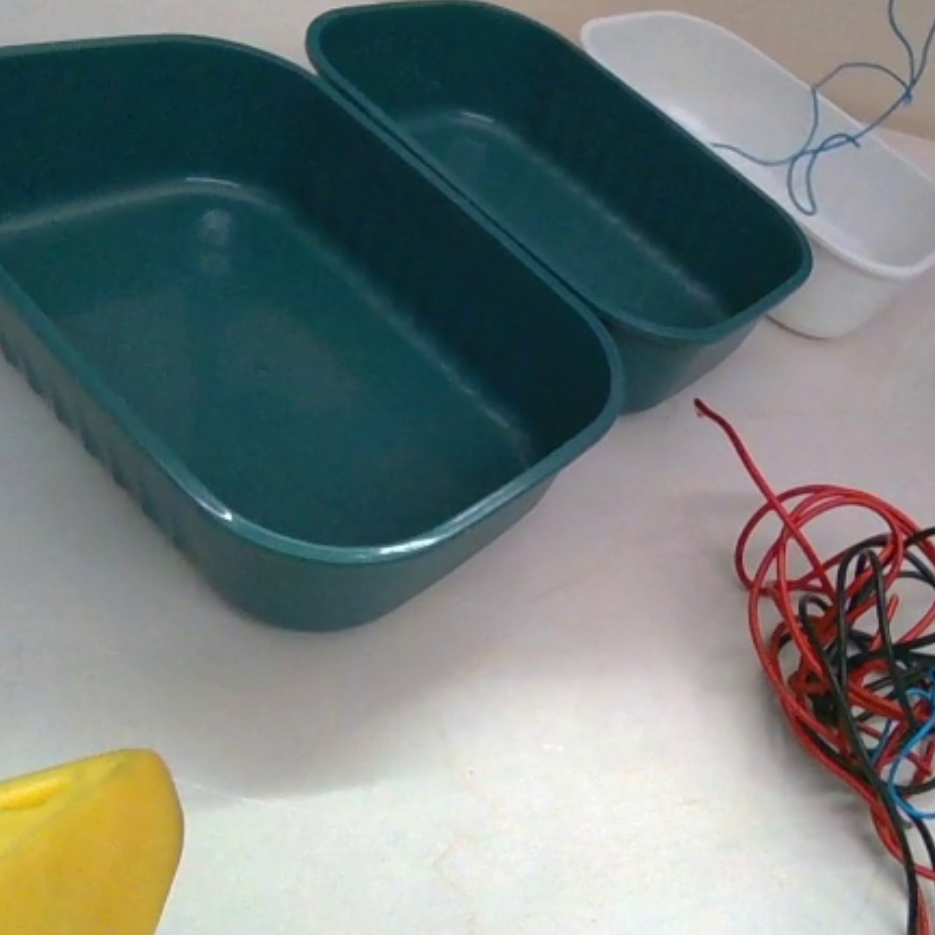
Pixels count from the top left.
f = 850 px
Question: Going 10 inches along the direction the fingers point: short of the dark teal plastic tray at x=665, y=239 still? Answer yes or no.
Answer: Yes

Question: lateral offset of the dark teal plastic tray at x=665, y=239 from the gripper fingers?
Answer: Roughly 38 millimeters to the right.

